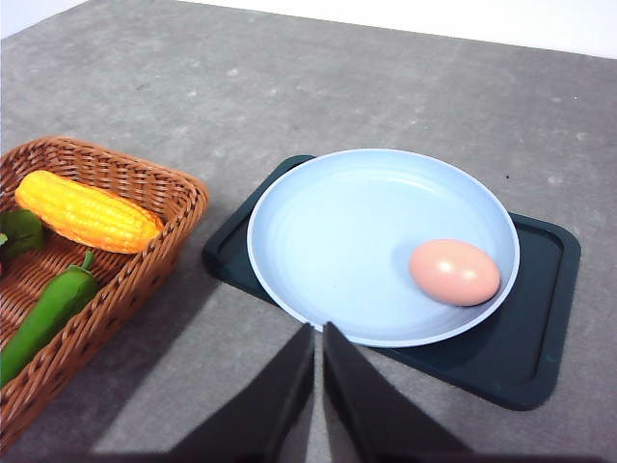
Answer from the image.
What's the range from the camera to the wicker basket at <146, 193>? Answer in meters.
It's roughly 0.356 meters from the lens.
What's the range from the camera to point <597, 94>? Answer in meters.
It's roughly 0.500 meters from the lens.
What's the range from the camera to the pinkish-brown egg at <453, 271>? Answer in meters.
It's roughly 0.282 meters from the lens.
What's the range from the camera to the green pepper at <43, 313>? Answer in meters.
It's roughly 0.273 meters from the lens.
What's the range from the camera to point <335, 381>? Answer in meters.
It's roughly 0.090 meters from the lens.
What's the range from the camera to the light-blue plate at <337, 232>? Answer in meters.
It's roughly 0.356 meters from the lens.
